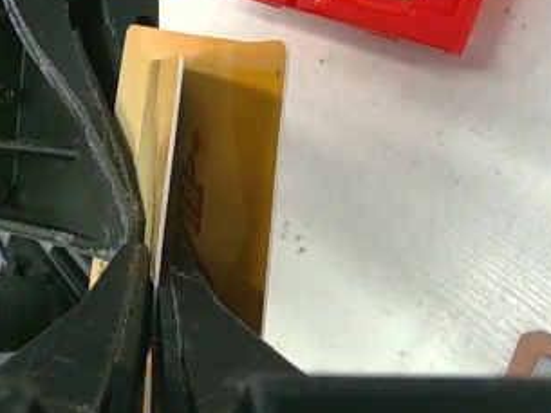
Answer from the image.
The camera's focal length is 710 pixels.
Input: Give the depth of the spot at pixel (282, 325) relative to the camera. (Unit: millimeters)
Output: 419 mm
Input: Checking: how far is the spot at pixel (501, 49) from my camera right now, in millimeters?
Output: 335 mm
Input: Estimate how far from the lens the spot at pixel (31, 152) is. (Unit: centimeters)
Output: 18.6 cm
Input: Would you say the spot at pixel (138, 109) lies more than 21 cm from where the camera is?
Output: No
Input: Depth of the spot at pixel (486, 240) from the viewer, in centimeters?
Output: 33.7 cm
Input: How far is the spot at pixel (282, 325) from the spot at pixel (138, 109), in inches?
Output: 11.0 in
